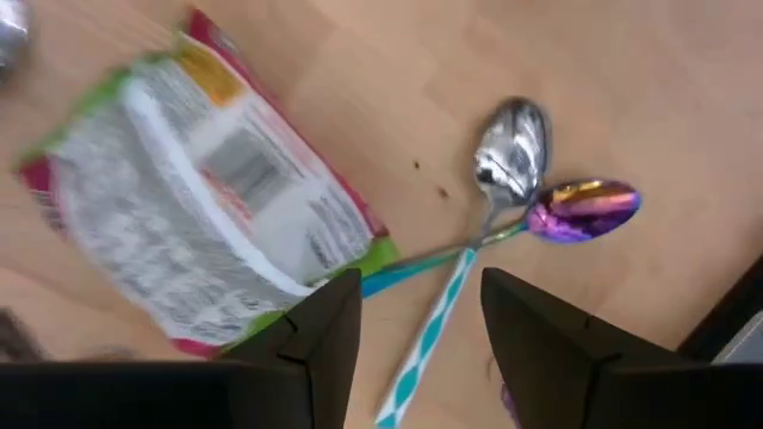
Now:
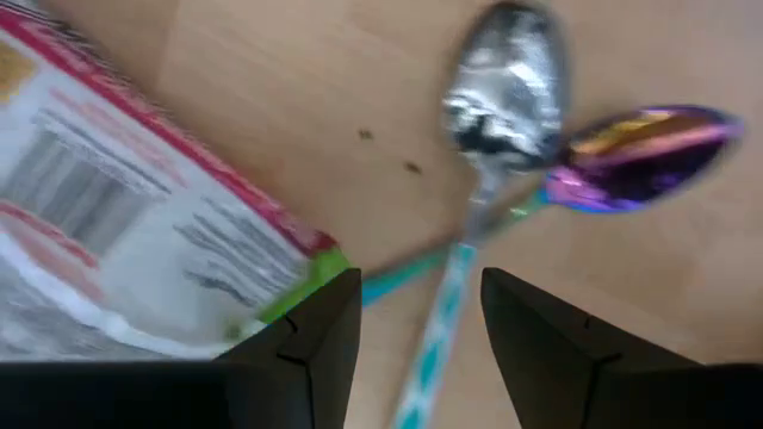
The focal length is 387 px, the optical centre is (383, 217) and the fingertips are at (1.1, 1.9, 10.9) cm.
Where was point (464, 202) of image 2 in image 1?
[472, 220]
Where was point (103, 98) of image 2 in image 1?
[277, 114]
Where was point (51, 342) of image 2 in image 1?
[207, 265]
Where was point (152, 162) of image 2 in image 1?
[298, 157]
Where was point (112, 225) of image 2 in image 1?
[266, 194]
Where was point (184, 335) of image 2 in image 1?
[292, 275]
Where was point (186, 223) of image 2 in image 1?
[315, 200]
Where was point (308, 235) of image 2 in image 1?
[378, 224]
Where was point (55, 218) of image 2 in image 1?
[233, 183]
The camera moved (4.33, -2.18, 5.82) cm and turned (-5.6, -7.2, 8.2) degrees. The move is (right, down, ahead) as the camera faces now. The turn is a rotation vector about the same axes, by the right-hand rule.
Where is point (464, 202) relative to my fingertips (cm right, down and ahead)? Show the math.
Same point in image 1: (472, 220)
Lens distortion: small
Without the rotation = (472, 220) rotated by (5.6, 7.2, -8.2) degrees = (522, 165)
Parallax in x = 522 − 464 = 58 px
Pixels from centre = 522 − 383 = 139 px
Depth = (focal length × move right − pixels from centre × move ahead) / parallax = (387 × 4.33 − 139 × 5.82) / 58 = (1675.71 − 808.98) / 58 = 866.73 / 58 = 14.9 cm
Right of the camera = (x − centre x) × depth / focal length = (464 − 383) × 14.9 / 387 = 3.1 cm
Down from the camera = (y − centre y) × depth / focal length = (202 − 217) × 14.9 / 387 = -0.6 cm
From the fingertips = (right, down, depth) − fingertips = (3.1, -0.6, 14.9) − (1.1, 1.9, 10.9) = (2.0, -2.5, 4.0) cm
Between the fingers? no
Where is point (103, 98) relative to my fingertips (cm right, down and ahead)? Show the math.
Same point in image 1: (277, 114)
Lens distortion: small
Without the rotation = (277, 114) rotated by (5.6, 7.2, -8.2) degrees = (309, 89)
Parallax in x = 309 − 103 = 206 px
Pixels from centre = 309 − 383 = -74 px
Depth = (focal length × move right − pixels from centre × move ahead) / parallax = (387 × 4.33 − (-74) × 5.82) / 206 = (1675.71 − (-430.68)) / 206 = 2106.39 / 206 = 10.2 cm
Right of the camera = (x − centre x) × depth / focal length = (103 − 383) × 10.2 / 387 = -7.4 cm
Down from the camera = (y − centre y) × depth / focal length = (98 − 217) × 10.2 / 387 = -3.1 cm
From the fingertips = (right, down, depth) − fingertips = (-7.4, -3.1, 10.2) − (1.1, 1.9, 10.9) = (-8.5, -5.0, -0.7) cm
Between the fingers? no
